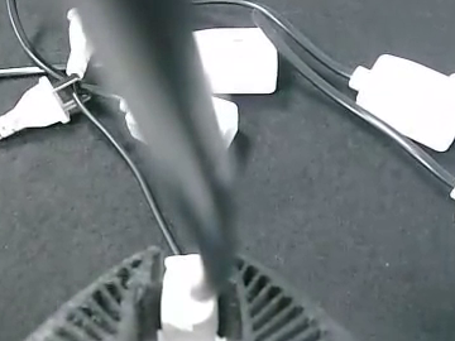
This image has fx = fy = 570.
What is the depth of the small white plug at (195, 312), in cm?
12.0
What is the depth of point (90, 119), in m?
0.289
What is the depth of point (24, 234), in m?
0.269
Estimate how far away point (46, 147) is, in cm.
28.8
